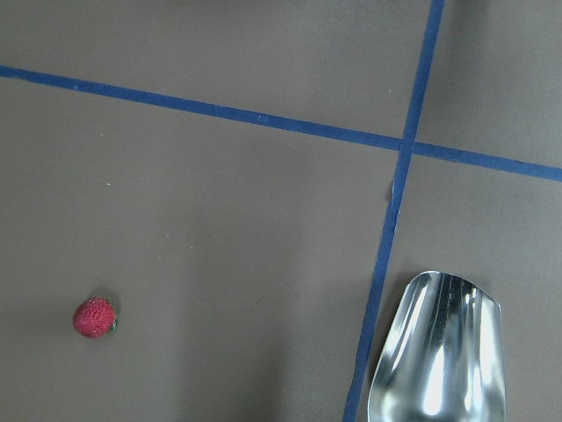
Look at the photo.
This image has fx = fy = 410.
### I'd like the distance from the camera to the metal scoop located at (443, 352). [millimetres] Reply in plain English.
Looks like 307 mm.

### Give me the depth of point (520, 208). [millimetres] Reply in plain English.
Roughly 321 mm from the viewpoint.

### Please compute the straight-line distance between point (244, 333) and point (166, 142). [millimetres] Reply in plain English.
Looks like 175 mm.

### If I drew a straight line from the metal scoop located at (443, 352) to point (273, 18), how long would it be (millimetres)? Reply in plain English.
My estimate is 299 mm.

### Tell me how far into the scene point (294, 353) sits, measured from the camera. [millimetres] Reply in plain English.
About 337 mm.

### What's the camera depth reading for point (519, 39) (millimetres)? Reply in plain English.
Roughly 322 mm.

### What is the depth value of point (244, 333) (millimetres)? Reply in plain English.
Point (244, 333) sits about 341 mm away.

